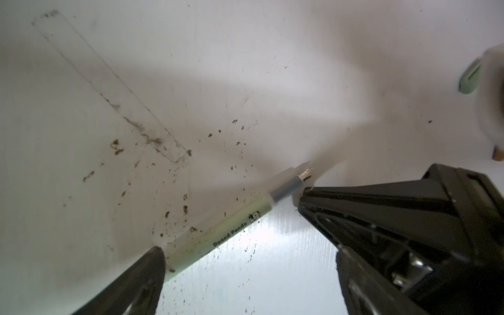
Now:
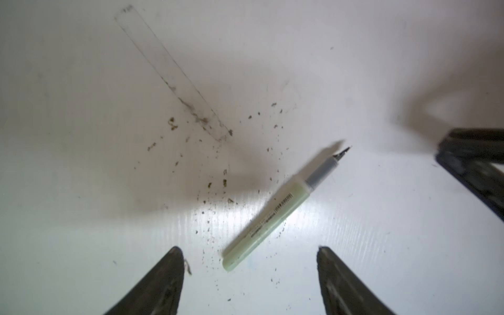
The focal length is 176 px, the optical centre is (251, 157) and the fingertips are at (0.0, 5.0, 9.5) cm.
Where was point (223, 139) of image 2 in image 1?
[181, 161]
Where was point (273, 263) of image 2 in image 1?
[246, 291]
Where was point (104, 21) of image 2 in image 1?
[17, 25]
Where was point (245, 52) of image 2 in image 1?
[200, 69]
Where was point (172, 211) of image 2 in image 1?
[119, 254]
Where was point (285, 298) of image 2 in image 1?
out of view
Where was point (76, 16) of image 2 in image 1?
out of view
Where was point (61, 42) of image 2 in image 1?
out of view
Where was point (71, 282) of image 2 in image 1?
out of view
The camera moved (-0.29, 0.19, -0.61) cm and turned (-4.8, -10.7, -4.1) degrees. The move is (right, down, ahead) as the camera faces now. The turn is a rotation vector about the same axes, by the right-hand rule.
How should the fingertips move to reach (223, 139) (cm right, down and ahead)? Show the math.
Same point in image 1: (181, 161)
Lens distortion: small
With the camera's turn undone = (181, 161) rotated by (4.8, 10.7, 4.1) degrees = (217, 143)
Disparity in x = 217 - 223 = -6 px, too small to triangulate
Depth ≈ 11.7 cm
Right of the camera = (x - centre x) · depth / focal length = (223 - 251) · 11.7 / 176 = -1.9 cm
Down from the camera = (y - centre y) · depth / focal length = (139 - 157) · 11.7 / 176 = -1.2 cm
From the fingertips = (right, down, depth) - fingertips = (-1.9, -1.2, 11.7) - (0.0, 5.0, 9.5) = (-1.9, -6.2, 2.2) cm
Between the fingers? no
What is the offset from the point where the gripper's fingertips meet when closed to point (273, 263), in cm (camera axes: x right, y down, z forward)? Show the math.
Same point in image 1: (246, 291)
Lens distortion: small
With the camera's turn undone = (246, 291) rotated by (4.8, 10.7, 4.1) degrees = (270, 270)
Disparity in y = 270 - 263 = 7 px, too small to triangulate
Depth ≈ 14.2 cm
Right of the camera ≈ 1.8 cm
Down from the camera ≈ 8.1 cm
From the fingertips = (right, down, depth) - fingertips = (1.8, 8.1, 14.2) - (0.0, 5.0, 9.5) = (1.8, 3.1, 4.7) cm
Between the fingers? no
